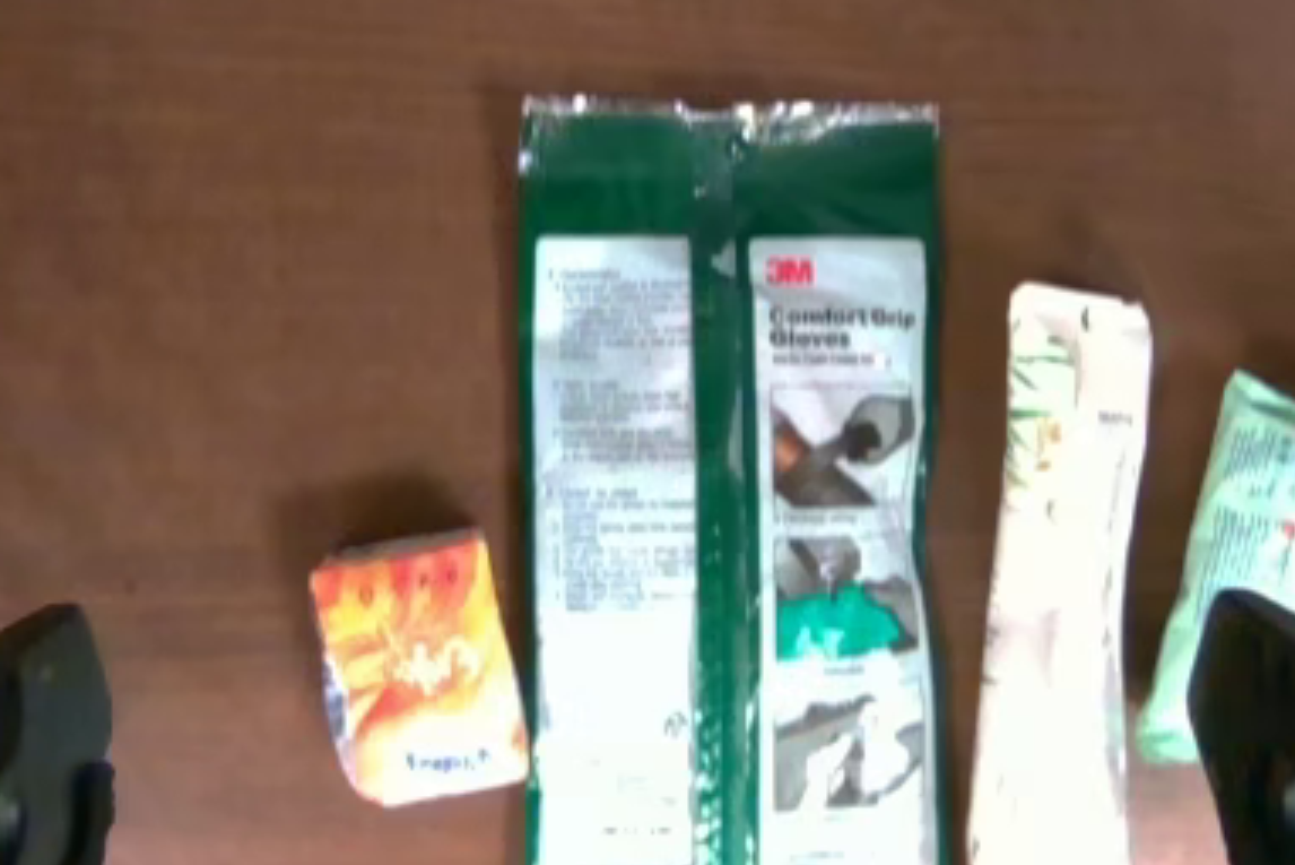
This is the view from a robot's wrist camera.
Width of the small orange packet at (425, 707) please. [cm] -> 5.6 cm
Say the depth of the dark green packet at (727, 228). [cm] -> 36.4 cm
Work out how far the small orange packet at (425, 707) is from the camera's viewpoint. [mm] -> 327 mm
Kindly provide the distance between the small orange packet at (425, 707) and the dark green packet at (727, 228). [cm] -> 17.5 cm
